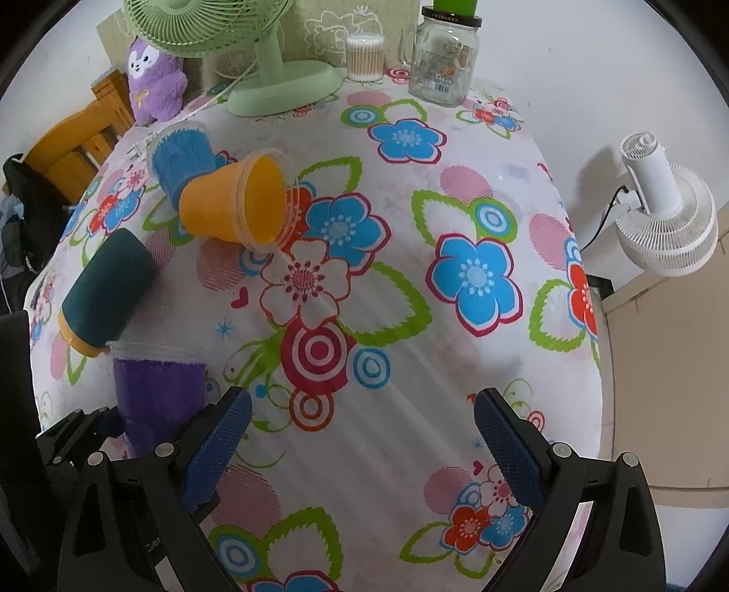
how far away is the point at 539,422 from the camera in this shot
[meters]
Answer:
approx. 0.167 meters
Please tell me the depth of the flowered tablecloth seen at 410,319 as seen from the camera. [meters]
Answer:
approx. 0.195 meters
I need the actual distance from the point at 539,422 to the flowered tablecloth seen at 410,319, not the on-screen one. [meters]
Answer:
approx. 0.128 meters
Pick the farther one: the green fan seen at 273,78 or the point at 260,473.
Answer:
the green fan seen at 273,78
How far is the point at 383,448 from where the picture was taken? [meters]
Answer:
approx. 0.166 meters
Find the distance between the point at 562,112 and the green fan seen at 273,78. [meters]
Answer:
approx. 0.539 meters
Estimate how far the point at 260,473 lies from the point at 508,242 in the physical scene. [meters]
Answer:
approx. 0.268 meters
0.23 meters: is the point at 562,112 farther than that from the camera? Yes or no?
Answer:
yes
